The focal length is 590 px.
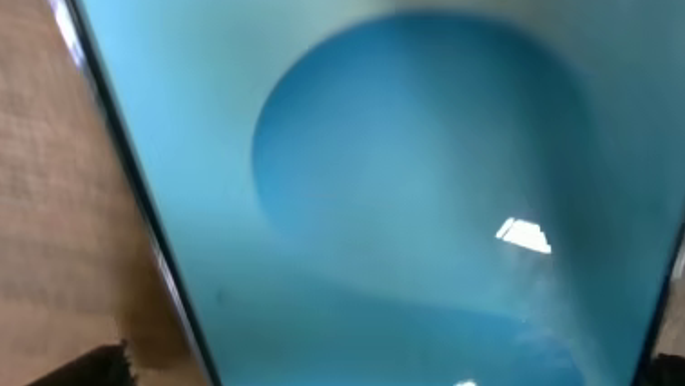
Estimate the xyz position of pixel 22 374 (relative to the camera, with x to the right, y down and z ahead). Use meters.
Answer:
(-0.055, 0.031, 0.108)

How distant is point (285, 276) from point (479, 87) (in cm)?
4.0

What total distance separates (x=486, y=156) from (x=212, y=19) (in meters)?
0.037

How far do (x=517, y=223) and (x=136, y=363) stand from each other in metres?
0.069

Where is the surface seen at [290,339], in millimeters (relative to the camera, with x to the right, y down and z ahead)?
(-8, 24, 98)

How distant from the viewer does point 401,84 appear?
69 millimetres

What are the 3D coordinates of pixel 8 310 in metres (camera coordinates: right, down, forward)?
(-0.053, 0.019, 0.099)

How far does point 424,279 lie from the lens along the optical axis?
3.45 inches

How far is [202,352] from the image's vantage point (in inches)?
4.03

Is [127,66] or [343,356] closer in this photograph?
[127,66]

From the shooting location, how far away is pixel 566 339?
9.5 cm

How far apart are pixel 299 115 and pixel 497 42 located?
25mm

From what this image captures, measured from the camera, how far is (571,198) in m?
0.078

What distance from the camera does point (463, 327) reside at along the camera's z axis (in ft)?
0.307

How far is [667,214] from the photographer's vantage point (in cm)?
8.0

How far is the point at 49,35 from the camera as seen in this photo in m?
0.071

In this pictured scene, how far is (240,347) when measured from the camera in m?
0.100

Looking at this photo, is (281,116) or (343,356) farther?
(343,356)

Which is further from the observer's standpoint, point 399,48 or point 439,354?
point 439,354

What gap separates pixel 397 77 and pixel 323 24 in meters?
0.011
